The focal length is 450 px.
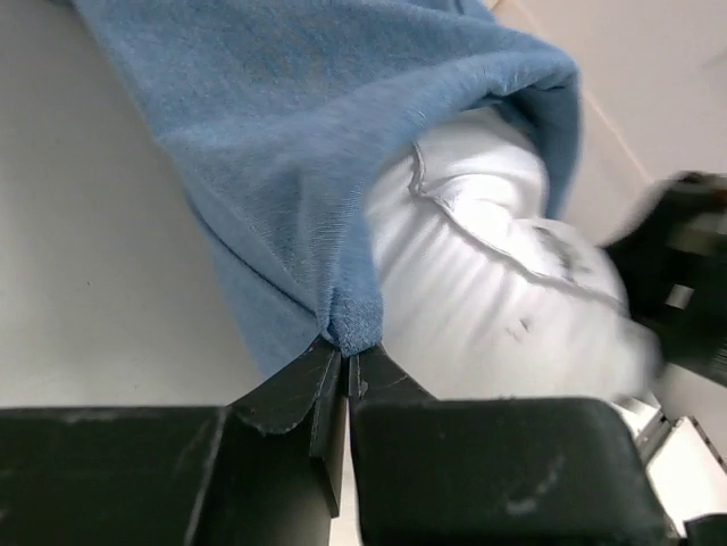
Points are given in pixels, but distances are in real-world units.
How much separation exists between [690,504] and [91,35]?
876 millimetres

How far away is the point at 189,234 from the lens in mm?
383

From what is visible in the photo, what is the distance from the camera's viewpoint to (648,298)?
7.45 inches

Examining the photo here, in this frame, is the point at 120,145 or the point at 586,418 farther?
the point at 120,145

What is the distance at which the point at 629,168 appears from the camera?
0.668 metres

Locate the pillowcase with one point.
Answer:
(285,149)

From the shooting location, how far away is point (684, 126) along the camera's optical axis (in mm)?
606

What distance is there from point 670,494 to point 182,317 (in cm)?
62.4

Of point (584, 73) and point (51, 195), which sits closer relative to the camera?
point (51, 195)

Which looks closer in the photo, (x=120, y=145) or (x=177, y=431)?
(x=177, y=431)

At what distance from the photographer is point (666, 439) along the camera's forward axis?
2.018ft

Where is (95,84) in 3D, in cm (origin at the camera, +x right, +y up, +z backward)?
(-24.8, 17.8, -40.2)

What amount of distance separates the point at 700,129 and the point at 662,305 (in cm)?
56.4

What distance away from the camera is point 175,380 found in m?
0.323

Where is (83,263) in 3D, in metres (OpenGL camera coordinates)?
(-0.210, 0.012, -0.327)

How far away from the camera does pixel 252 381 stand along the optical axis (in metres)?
0.353

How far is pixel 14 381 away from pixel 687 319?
1.197ft

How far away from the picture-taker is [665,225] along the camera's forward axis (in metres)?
0.177

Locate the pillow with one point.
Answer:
(500, 286)
